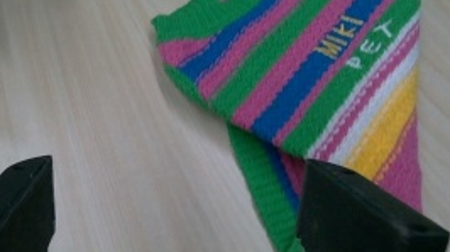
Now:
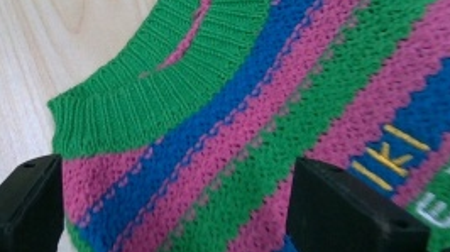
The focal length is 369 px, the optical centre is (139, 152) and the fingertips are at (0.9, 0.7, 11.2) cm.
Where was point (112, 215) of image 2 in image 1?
[196, 65]
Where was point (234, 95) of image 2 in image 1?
[258, 10]
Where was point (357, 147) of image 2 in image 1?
[328, 28]
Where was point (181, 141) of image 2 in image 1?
[232, 32]
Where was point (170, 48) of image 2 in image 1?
out of view
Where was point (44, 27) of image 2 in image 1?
out of view
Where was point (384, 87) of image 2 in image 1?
[338, 0]
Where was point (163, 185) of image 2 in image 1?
[223, 52]
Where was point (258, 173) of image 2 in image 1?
[275, 43]
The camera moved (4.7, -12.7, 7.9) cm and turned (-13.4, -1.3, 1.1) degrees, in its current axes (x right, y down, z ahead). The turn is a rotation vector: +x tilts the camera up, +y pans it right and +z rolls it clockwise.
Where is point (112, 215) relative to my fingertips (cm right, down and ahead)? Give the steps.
Match in image 1: (196, 65)
Lens distortion: small
Corrected for the turn = (196, 65) rotated by (13.4, 1.3, -1.1) degrees = (207, -35)
Disparity in y = -35 - 215 = -250 px
Pixels from centre = -35 - 152 = -187 px
Depth = (focal length * move down - pixels from centre * move ahead) / disparity = (369 * (-12.7) - (-187) * 7.9) / (-250) = (-4686.3 - (-1477.3)) / (-250) = -3209 / (-250) = 12.8 cm
Right of the camera = (x - centre x) * depth / focal length = (112 - 139) * 12.8 / 369 = -0.9 cm
Down from the camera = (y - centre y) * depth / focal length = (215 - 152) * 12.8 / 369 = 2.2 cm
From the fingertips = (right, down, depth) - fingertips = (-0.9, 2.2, 12.8) - (0.9, 0.7, 11.2) = (-1.8, 1.5, 1.6) cm
Between the fingers? no
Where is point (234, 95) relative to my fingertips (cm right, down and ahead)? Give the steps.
Match in image 1: (258, 10)
Lens distortion: small
Corrected for the turn = (258, 10) rotated by (13.4, 1.3, -1.1) degrees = (280, -106)
Disparity in y = -106 - 95 = -201 px
Pixels from centre = -106 - 152 = -258 px
Depth = (focal length * move down - pixels from centre * move ahead) / disparity = (369 * (-12.7) - (-258) * 7.9) / (-201) = (-4686.3 - (-2038.2)) / (-201) = -2648.1 / (-201) = 13.2 cm
Right of the camera = (x - centre x) * depth / focal length = (234 - 139) * 13.2 / 369 = 3.4 cm
Down from the camera = (y - centre y) * depth / focal length = (95 - 152) * 13.2 / 369 = -2.0 cm
From the fingertips = (right, down, depth) - fingertips = (3.4, -2.0, 13.2) - (0.9, 0.7, 11.2) = (2.5, -2.7, 2.0) cm
Between the fingers? no
